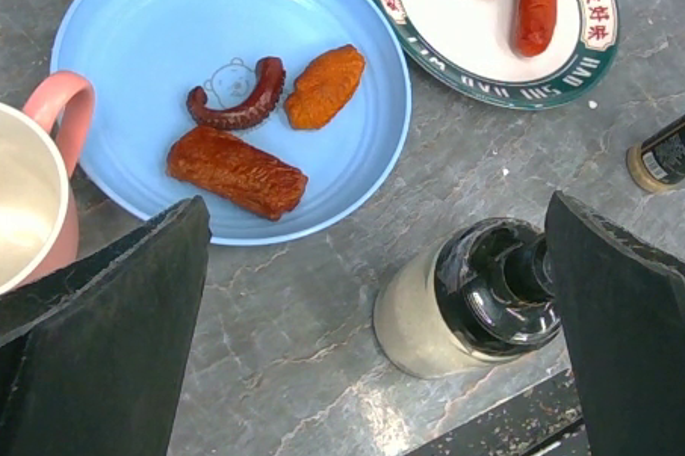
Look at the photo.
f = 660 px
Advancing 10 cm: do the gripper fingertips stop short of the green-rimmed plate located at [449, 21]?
yes

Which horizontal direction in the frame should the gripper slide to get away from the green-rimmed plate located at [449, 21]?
left

